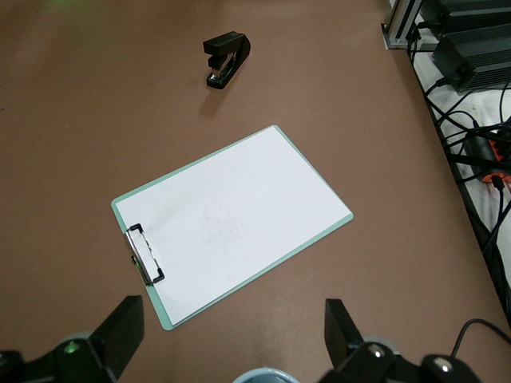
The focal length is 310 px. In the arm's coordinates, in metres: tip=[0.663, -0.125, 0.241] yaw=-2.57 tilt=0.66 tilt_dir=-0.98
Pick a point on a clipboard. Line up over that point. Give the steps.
Clipboard: at (211, 225)
Going straight down, the gripper lands at: (251, 347)
Error right in the picture ≈ -0.057 m
Error up in the picture ≈ 0.164 m
Picture right, in the arm's axes = (cos(yaw), sin(yaw)) = (cos(-2.57), sin(-2.57)) = (-0.841, -0.541)
Picture up, in the arm's axes = (-sin(yaw), cos(yaw)) = (0.541, -0.841)
Move = error right × picture right + error up × picture up = -0.057 × (-0.841, -0.541) + 0.164 × (0.541, -0.841) = (0.137, -0.107) m
Goal = tip + move = (0.663, -0.125) + (0.137, -0.107) = (0.800, -0.232) m
Length of the move = √(0.137² + (-0.107)²) = 0.174 m
Already lined up (within 0.02 m)? 0.174 ≥ 0.02, so no
